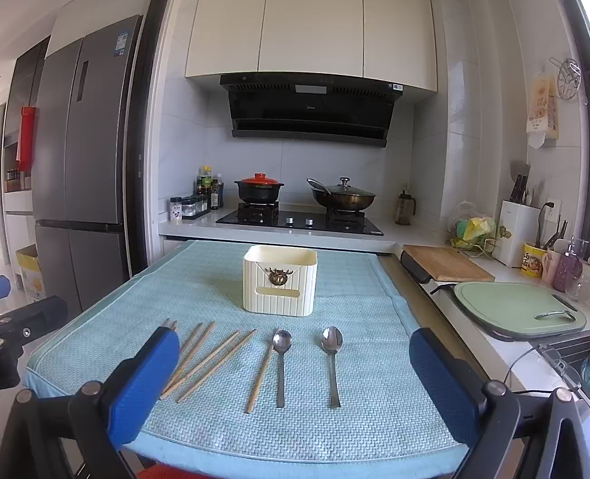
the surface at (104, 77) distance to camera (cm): 94
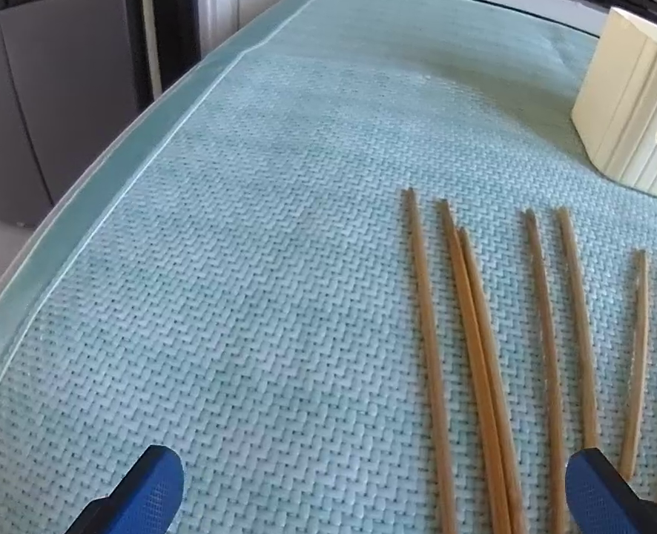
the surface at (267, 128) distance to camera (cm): 33
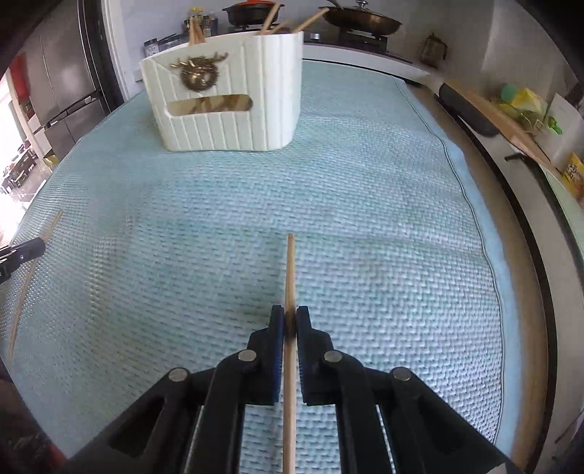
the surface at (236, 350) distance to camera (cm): 12
